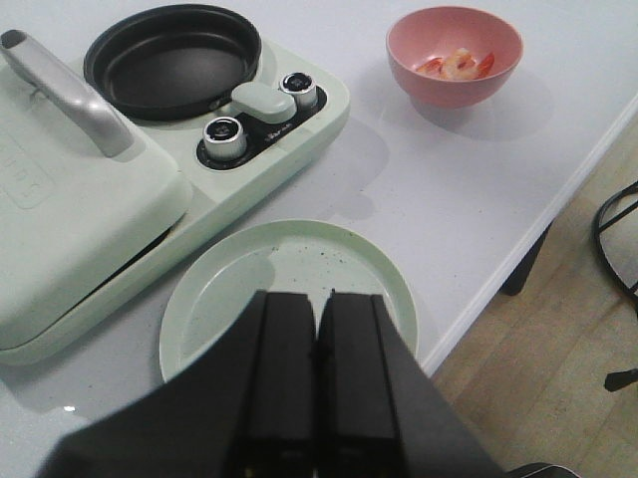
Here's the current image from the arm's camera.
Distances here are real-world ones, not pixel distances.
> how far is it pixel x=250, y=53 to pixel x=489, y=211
27.4 cm
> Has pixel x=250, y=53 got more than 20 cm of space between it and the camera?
Yes
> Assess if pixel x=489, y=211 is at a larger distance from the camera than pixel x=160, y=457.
Yes
